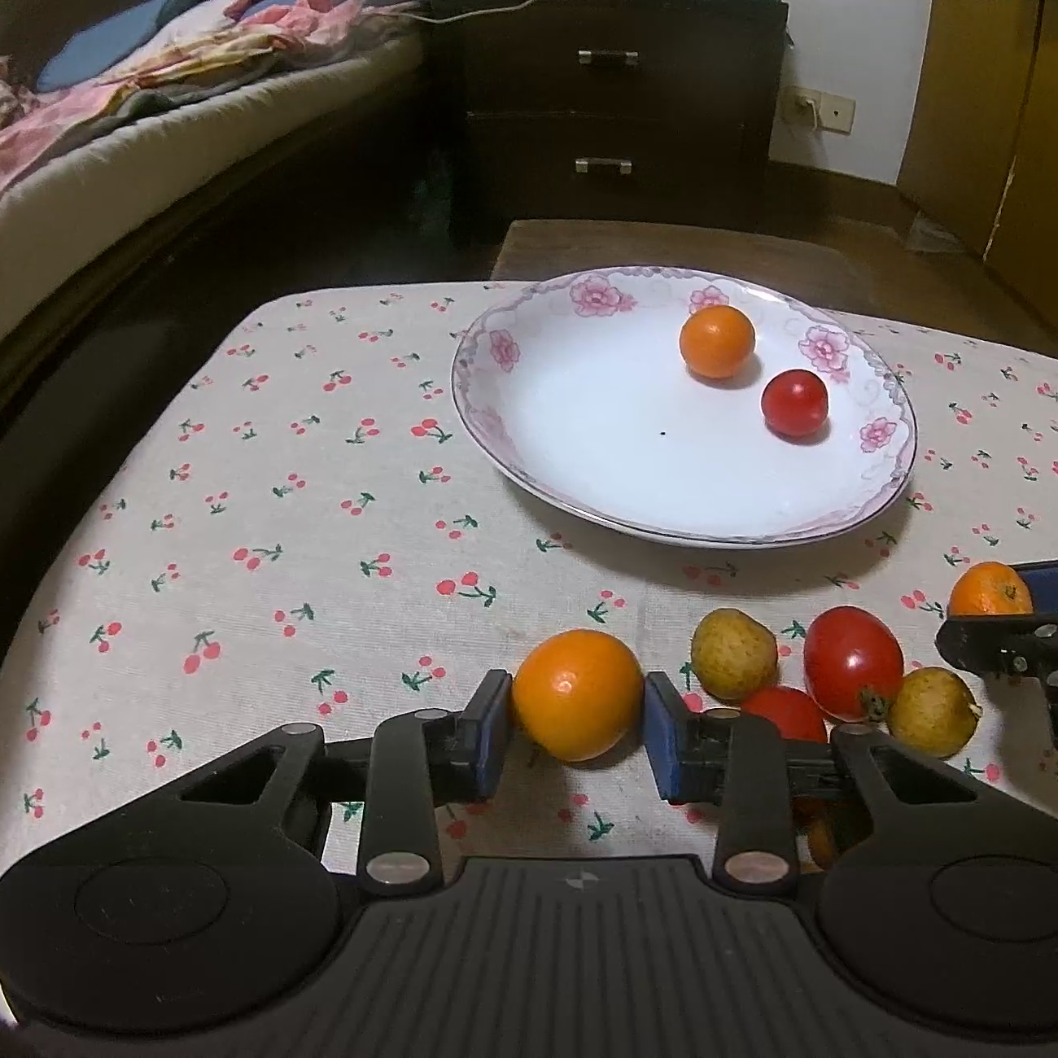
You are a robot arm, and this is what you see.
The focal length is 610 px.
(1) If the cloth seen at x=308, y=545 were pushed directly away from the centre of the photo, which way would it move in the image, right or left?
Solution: Left.
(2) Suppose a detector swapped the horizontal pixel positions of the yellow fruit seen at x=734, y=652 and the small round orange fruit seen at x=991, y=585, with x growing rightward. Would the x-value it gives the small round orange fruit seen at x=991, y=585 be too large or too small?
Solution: Too small.
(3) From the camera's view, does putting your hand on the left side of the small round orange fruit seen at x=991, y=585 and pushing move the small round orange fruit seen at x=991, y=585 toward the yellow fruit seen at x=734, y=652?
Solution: No.
